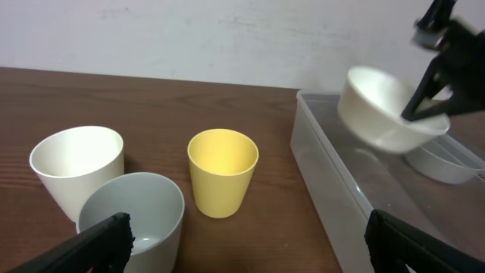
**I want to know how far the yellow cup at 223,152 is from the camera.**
0.302 m

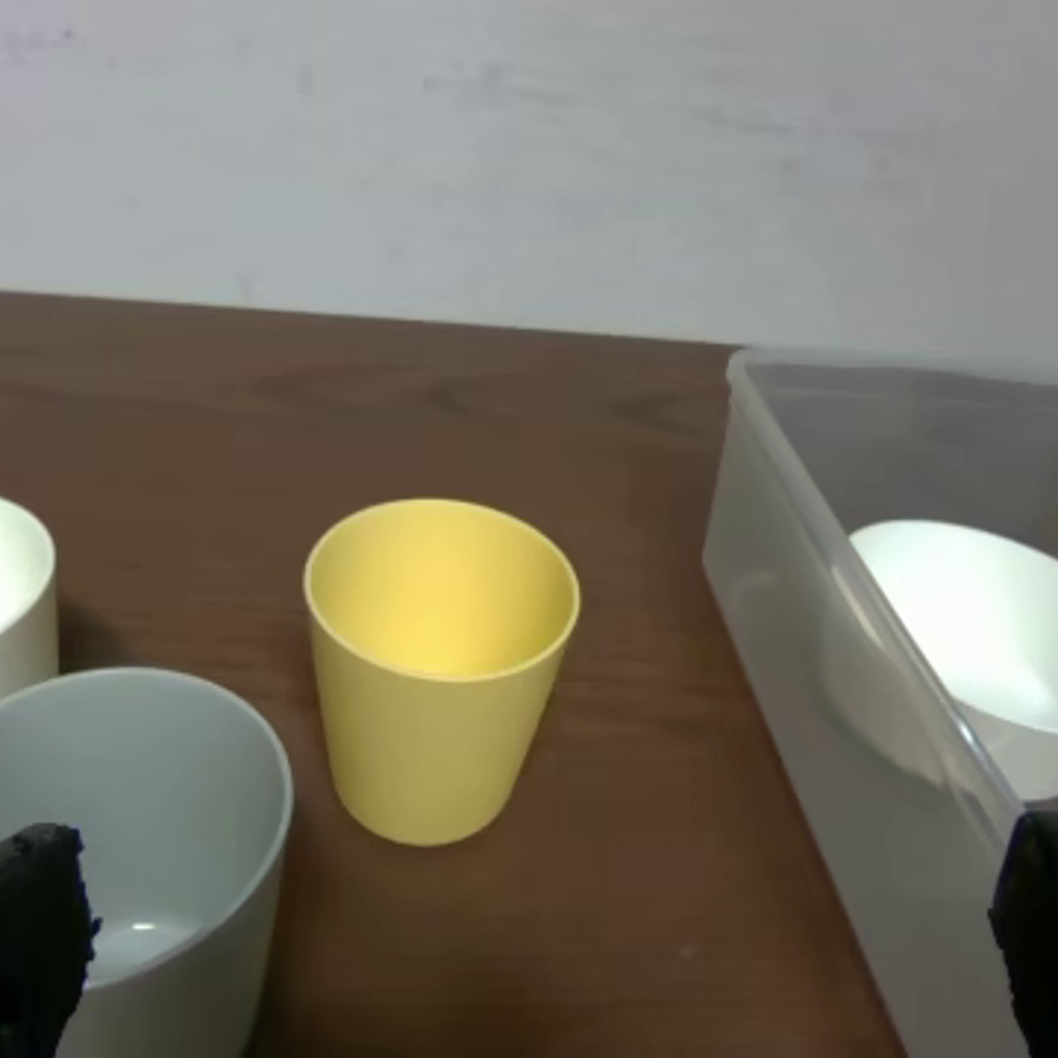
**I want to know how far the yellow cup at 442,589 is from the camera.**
0.302 m

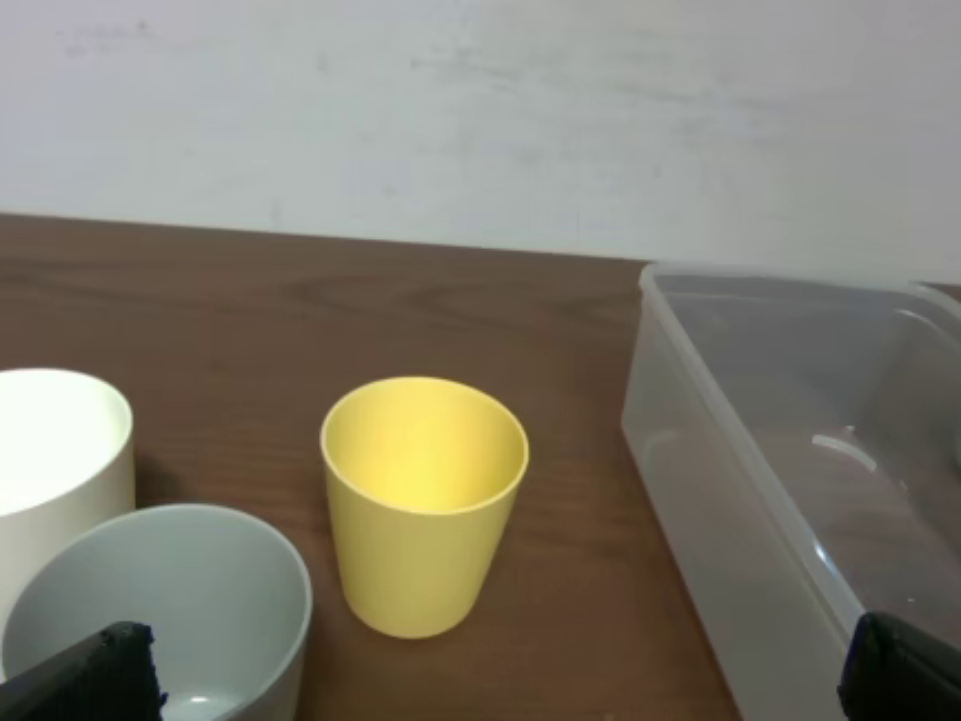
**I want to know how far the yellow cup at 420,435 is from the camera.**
0.300 m

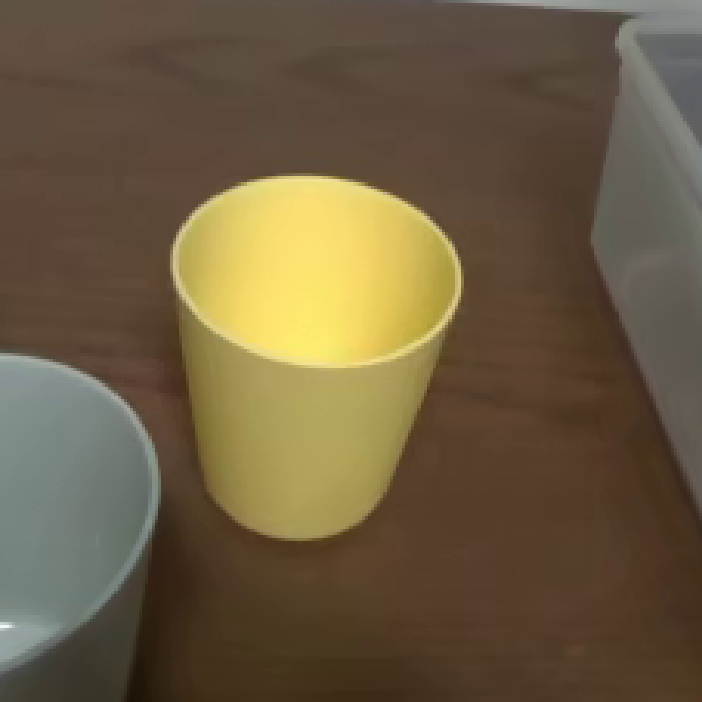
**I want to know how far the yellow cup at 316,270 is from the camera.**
0.302 m

